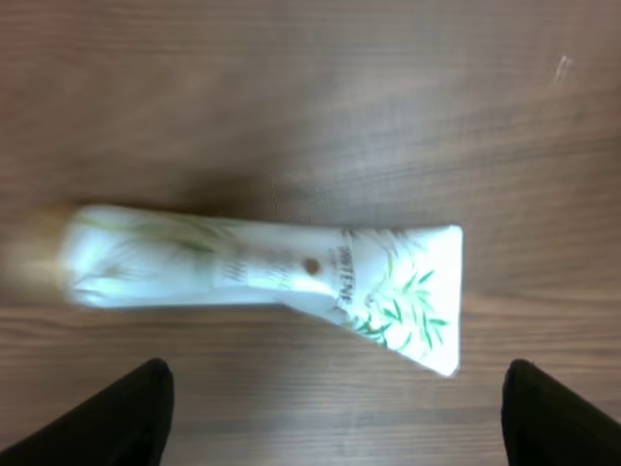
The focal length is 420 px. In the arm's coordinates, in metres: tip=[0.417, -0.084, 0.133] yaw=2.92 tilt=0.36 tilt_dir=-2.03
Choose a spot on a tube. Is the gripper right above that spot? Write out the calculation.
Tube: pixel (100, 256)
Spot straight below the gripper: (310, 272)
Offset right in the picture ≈ -0.110 m
Offset up in the picture ≈ 0.007 m
Picture right, in the arm's axes = (cos(yaw), sin(yaw)) = (cos(2.92), sin(2.92)) = (-0.976, 0.220)
Picture up, in the arm's axes = (-sin(yaw), cos(yaw)) = (-0.220, -0.976)
Move = offset right × picture right + offset up × picture up = -0.110 × (-0.976, 0.220) + 0.007 × (-0.220, -0.976) = (0.106, -0.031) m
Target = tip + move = (0.417, -0.084) + (0.106, -0.031) = (0.523, -0.115) m
Distance to move = √(0.106² + (-0.031)²) = 0.110 m
Lined up (within 0.02 m)? 0.110 ≥ 0.02, so no
